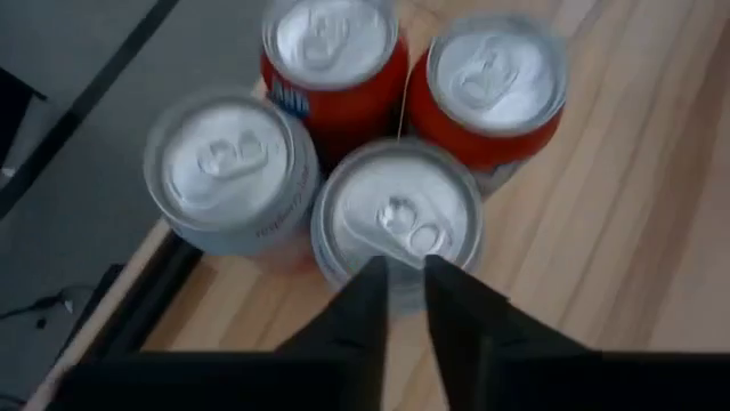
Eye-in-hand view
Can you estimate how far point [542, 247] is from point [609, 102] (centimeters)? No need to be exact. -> 12
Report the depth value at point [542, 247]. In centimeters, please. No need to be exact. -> 24
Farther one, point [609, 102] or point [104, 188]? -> point [104, 188]
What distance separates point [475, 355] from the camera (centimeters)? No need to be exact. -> 7
